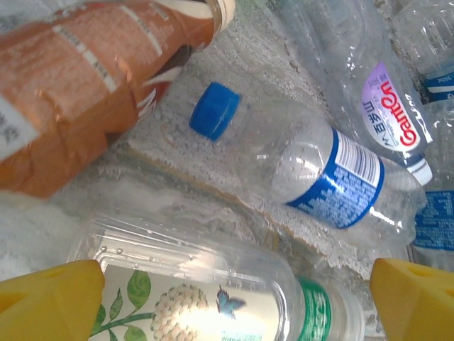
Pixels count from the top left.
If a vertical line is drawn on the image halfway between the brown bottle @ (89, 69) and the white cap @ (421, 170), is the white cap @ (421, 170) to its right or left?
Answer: right
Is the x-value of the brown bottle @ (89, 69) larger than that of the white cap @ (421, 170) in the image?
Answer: no
